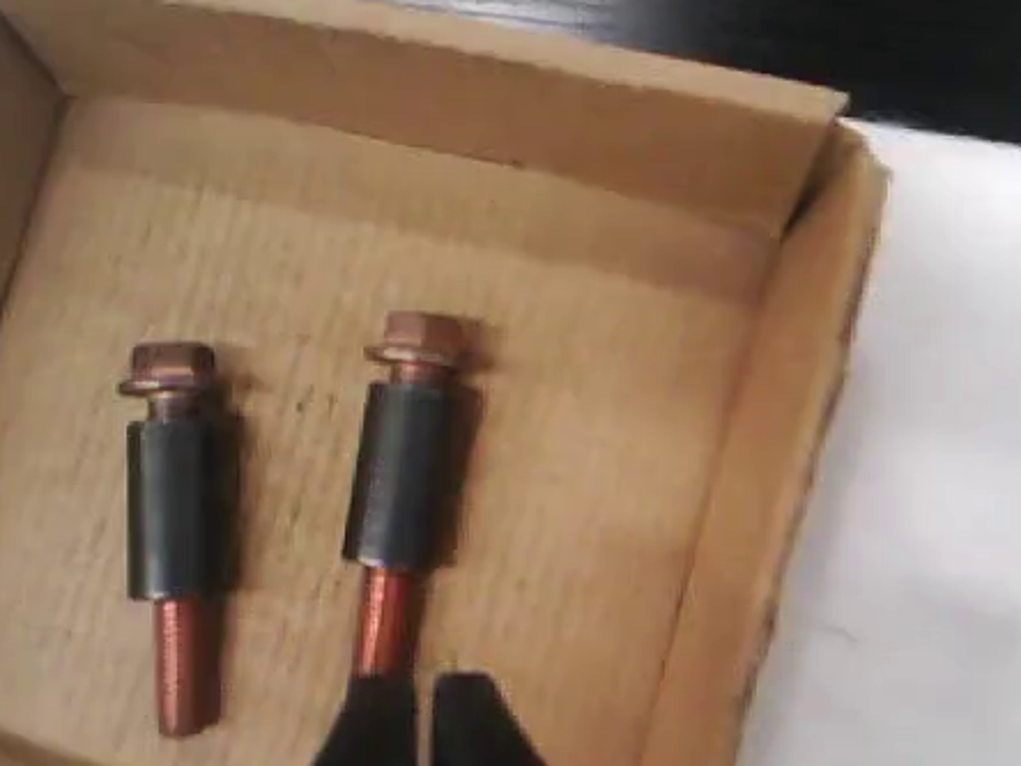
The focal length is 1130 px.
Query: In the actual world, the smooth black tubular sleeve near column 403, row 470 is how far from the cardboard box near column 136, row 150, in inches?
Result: 3.7
